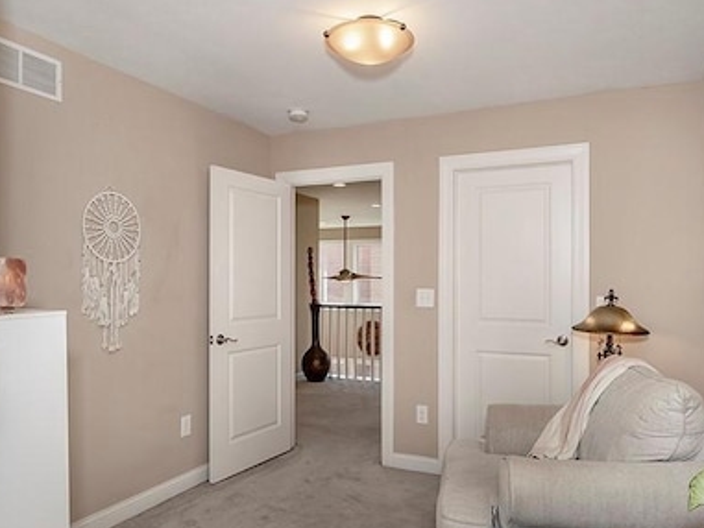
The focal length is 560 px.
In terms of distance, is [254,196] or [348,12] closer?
[348,12]

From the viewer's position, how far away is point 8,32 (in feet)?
8.12

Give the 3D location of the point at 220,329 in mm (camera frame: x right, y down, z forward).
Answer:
(-862, 430, 3654)

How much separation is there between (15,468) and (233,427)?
2308 millimetres

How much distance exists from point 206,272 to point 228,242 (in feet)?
0.80

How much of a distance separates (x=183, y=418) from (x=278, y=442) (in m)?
0.92

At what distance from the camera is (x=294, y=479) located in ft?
12.0

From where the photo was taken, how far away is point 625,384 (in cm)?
222

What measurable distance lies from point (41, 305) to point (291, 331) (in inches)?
80.0

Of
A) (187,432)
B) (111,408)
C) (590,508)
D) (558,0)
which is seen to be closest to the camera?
(590,508)

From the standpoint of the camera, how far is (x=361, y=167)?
4.11 metres

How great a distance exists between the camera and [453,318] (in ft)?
12.7

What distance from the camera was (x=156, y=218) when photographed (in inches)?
130

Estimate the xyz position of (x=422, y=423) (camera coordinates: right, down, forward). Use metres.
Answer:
(0.48, 1.10, 3.90)

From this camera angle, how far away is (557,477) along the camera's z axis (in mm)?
1850

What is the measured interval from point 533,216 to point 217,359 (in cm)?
225

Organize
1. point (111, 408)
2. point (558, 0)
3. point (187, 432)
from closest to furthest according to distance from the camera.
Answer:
point (558, 0), point (111, 408), point (187, 432)

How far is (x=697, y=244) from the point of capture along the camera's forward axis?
128 inches

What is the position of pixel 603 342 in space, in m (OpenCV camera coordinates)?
(1.50, 0.47, 3.44)

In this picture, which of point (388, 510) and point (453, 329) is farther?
point (453, 329)

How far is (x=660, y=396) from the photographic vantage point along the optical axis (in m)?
1.93

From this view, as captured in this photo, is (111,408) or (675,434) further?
(111,408)

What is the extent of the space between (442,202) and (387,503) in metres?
1.95
